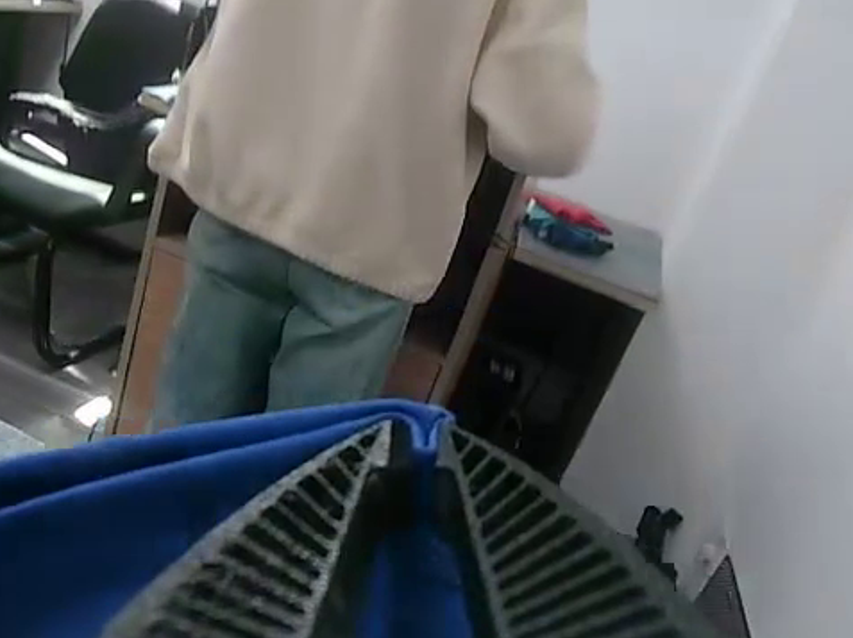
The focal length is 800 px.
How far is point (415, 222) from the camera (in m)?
1.063
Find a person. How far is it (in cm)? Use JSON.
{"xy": [369, 92], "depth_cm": 97.7}
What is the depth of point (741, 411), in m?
1.410
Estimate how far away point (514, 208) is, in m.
1.337
